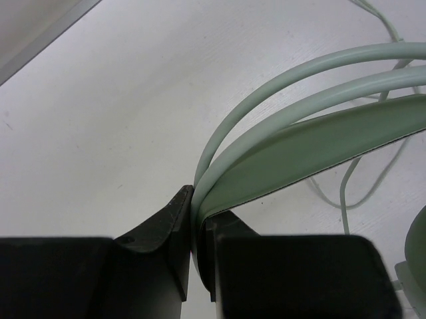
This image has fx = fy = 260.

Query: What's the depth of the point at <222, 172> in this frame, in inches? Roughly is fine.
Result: 4
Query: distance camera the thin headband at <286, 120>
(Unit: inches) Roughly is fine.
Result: 4
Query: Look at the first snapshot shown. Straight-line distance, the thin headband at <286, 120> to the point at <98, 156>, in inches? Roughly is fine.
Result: 16
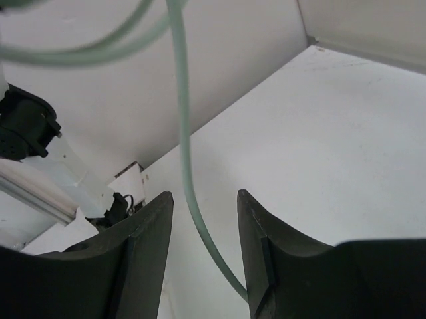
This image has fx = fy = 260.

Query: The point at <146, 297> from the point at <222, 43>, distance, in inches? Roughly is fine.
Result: 33
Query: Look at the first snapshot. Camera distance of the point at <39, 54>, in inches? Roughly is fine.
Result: 17
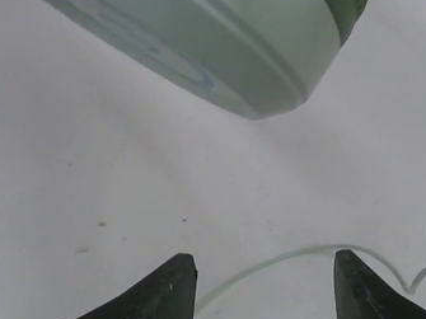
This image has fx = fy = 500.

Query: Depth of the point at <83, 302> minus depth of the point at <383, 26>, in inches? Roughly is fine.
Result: -6
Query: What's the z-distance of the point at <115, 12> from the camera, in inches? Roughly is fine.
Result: 4
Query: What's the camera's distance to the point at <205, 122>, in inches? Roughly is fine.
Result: 20
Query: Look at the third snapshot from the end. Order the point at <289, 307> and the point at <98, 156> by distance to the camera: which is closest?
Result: point at <289, 307>
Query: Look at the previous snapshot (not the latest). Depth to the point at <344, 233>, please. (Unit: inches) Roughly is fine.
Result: 17
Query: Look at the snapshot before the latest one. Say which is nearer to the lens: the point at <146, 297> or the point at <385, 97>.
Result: point at <146, 297>
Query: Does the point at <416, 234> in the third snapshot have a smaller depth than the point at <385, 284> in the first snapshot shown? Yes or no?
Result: No
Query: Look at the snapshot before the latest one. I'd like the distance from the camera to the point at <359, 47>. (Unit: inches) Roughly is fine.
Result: 28
